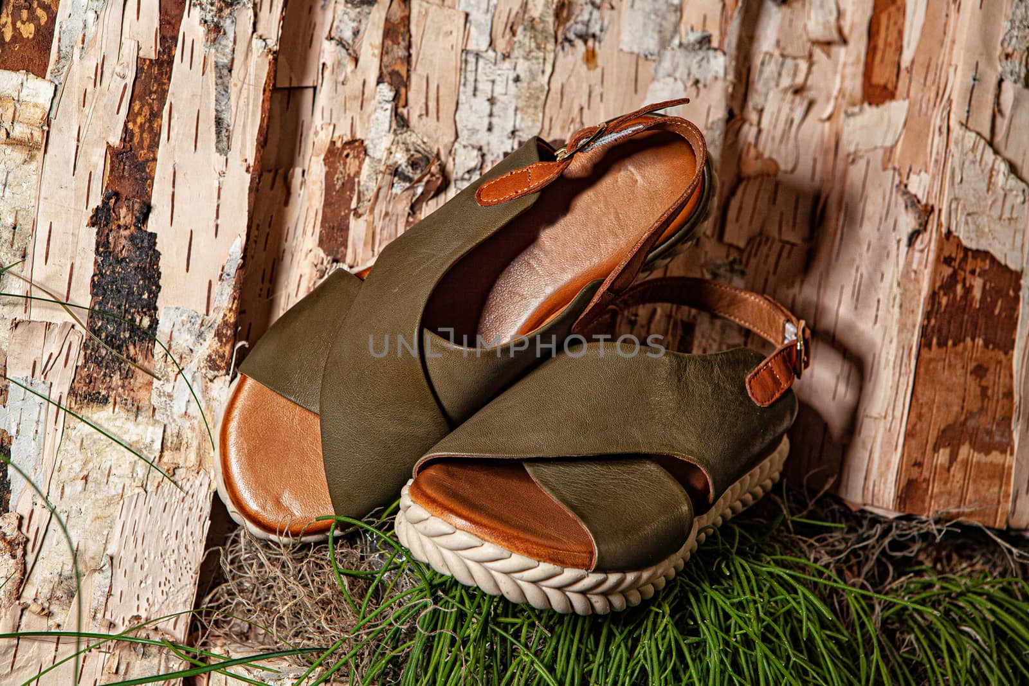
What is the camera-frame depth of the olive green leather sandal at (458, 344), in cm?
96.7
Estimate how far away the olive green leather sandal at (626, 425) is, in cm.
93.5
